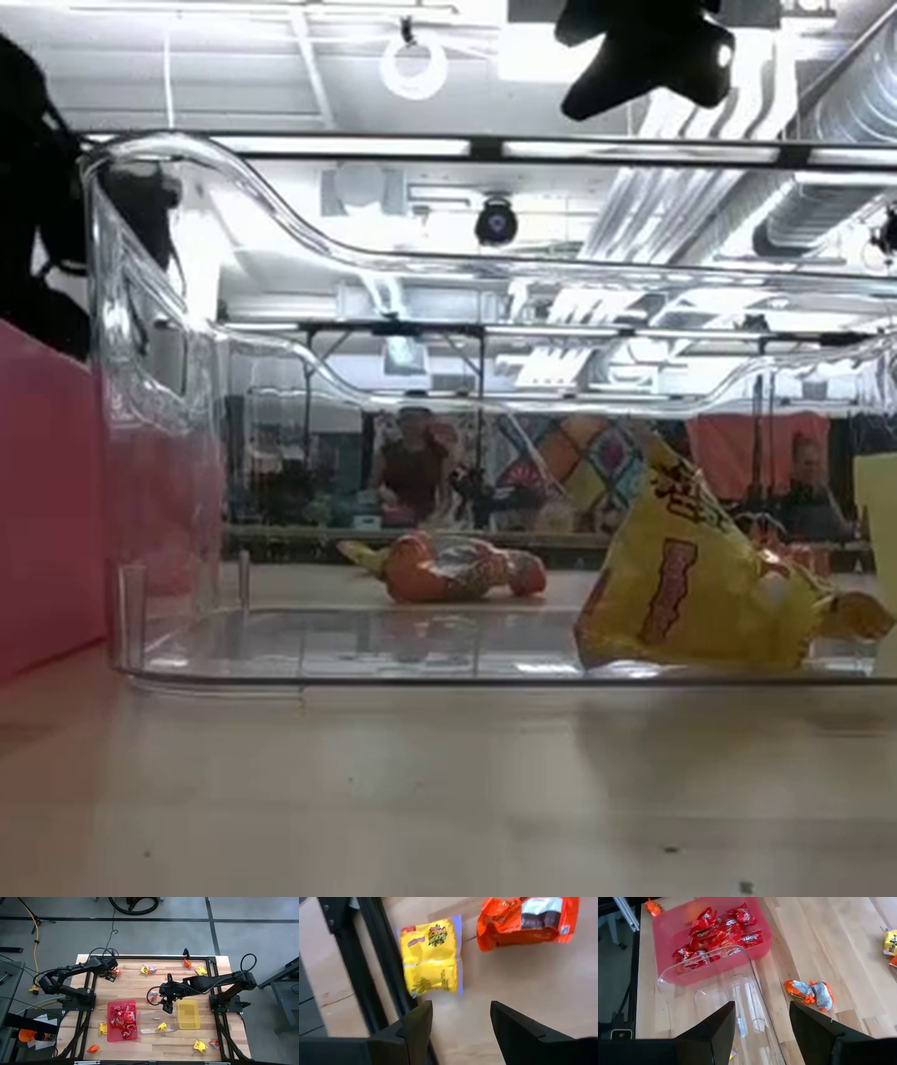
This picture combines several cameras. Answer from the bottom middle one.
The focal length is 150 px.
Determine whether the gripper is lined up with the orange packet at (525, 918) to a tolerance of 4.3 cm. Nope.
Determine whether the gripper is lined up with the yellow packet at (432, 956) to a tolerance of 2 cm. Nope.
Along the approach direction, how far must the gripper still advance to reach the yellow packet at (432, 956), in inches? 2.8 in.
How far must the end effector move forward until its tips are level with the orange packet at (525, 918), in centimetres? 3.4 cm.
